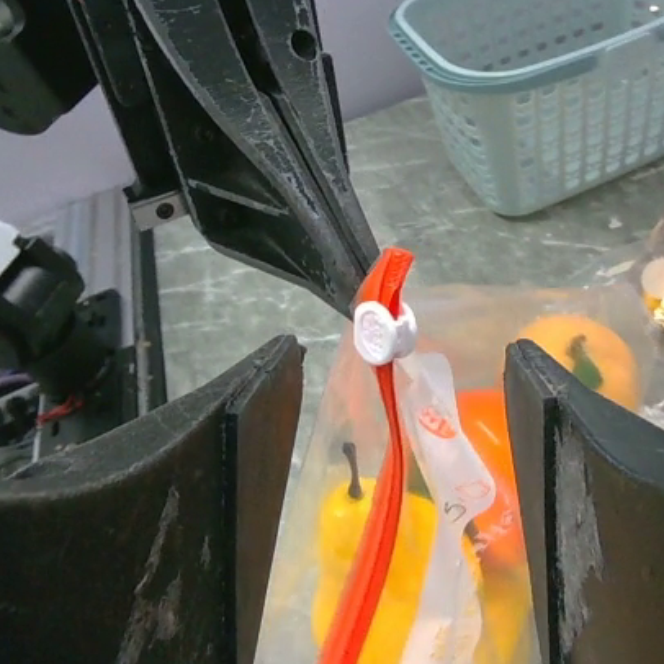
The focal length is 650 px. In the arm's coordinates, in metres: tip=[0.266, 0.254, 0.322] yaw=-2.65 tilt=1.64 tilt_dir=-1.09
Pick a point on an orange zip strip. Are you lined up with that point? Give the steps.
Orange zip strip: pixel (355, 610)
Going straight down, the gripper lands at: (455, 465)
Gap right in the picture: about -0.037 m
Gap up in the picture: about -0.030 m
Picture right, in the arm's axes = (cos(yaw), sin(yaw)) = (cos(-2.65), sin(-2.65)) = (-0.882, -0.472)
Picture up, in the arm's axes = (-sin(yaw), cos(yaw)) = (0.472, -0.882)
Move = gap right * picture right + gap up * picture up = -0.037 * (-0.882, -0.472) + (-0.030) * (0.472, -0.882) = (0.018, 0.044) m
Target = tip + move = (0.266, 0.254) + (0.018, 0.044) = (0.284, 0.298) m
Length of the move = sqrt(0.018^2 + 0.044^2) = 0.048 m
Lined up (within 0.02 m)? 0.048 >= 0.02, so no
